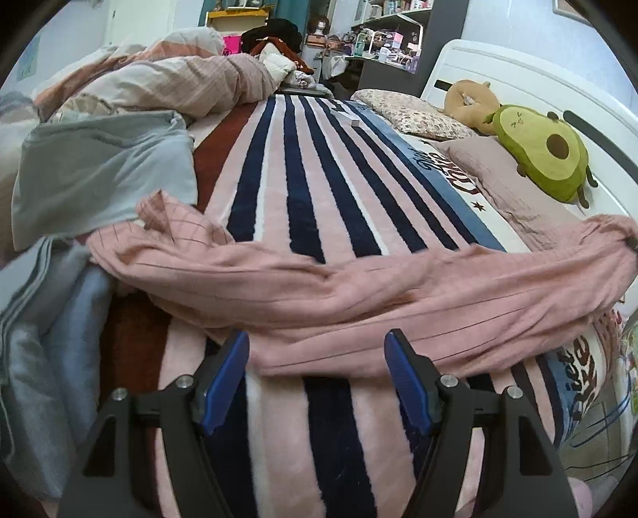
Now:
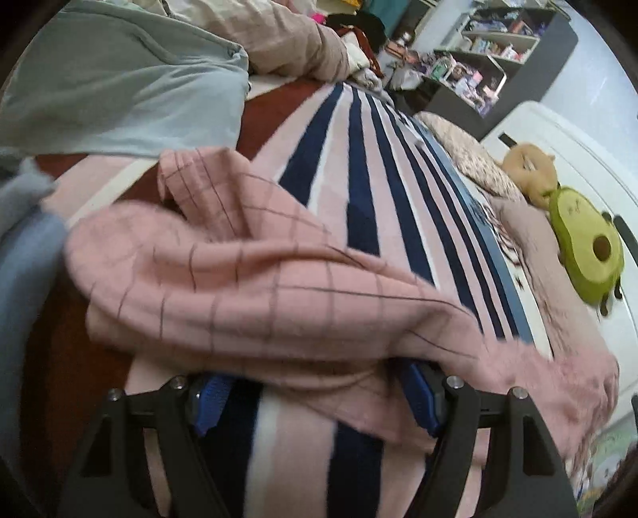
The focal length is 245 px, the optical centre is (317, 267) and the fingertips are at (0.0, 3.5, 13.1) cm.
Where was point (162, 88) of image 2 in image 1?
[130, 168]
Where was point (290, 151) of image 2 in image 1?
[237, 177]
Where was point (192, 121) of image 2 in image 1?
[161, 183]
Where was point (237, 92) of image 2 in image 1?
[185, 151]
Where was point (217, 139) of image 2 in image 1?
[183, 189]
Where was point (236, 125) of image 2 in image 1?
[192, 175]
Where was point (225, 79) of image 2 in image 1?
[173, 144]
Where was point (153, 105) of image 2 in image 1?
[129, 181]
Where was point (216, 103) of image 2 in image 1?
[173, 164]
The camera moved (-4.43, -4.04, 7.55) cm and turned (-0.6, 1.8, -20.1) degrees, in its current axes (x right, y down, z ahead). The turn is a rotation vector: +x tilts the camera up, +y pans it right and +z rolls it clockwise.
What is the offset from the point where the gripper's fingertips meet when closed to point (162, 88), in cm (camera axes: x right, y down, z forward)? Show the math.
In image 1: (130, 168)
Lens distortion: too large to triangulate
Depth by eye: about 15.8 cm
Right of the camera: about -15.7 cm
Down from the camera: about -18.2 cm
From the fingertips = (right, down, depth) - fingertips = (-15.7, -18.2, 15.8) - (0.0, 3.5, 13.1) = (-15.7, -21.7, 2.7) cm
Would the fingertips close on that exact spot? no
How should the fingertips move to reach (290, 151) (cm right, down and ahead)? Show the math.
In image 1: (237, 177)
Lens distortion: too large to triangulate
Depth by eye: about 25.3 cm
Right of the camera: about -3.1 cm
Down from the camera: about -13.2 cm
From the fingertips = (right, down, depth) - fingertips = (-3.1, -13.2, 25.3) - (0.0, 3.5, 13.1) = (-3.1, -16.7, 12.2) cm
Would the fingertips close on that exact spot? no
